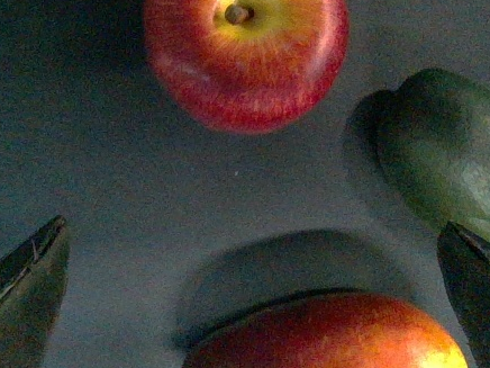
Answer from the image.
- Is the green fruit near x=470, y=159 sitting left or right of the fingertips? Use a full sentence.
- The lateral correction needed for the green fruit near x=470, y=159 is to the right.
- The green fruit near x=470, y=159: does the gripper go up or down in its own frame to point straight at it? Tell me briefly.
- It's down.
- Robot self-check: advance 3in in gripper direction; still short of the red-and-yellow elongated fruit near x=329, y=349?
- No.
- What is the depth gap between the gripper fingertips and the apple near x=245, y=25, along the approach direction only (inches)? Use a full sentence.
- Looking down the gripper's axis, the fingertips are behind the apple near x=245, y=25 by 3.1in.
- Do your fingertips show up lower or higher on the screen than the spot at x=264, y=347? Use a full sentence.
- In the frame, the fingertips appear higher than the spot at x=264, y=347.
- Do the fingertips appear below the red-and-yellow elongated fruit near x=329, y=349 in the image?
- No.
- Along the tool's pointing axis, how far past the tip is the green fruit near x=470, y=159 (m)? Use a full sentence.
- In the gripper's forward direction, the gap from the tips to the green fruit near x=470, y=159 measures 0.071m.
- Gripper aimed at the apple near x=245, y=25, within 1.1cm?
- No.
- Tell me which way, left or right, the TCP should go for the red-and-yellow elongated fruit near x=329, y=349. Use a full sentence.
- Compared with the jaws, the red-and-yellow elongated fruit near x=329, y=349 is off to the right.
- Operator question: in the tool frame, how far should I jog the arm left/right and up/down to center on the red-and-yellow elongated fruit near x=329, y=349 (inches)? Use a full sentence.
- It's 1.4in to the right and 3.6in down in the gripper's frame.
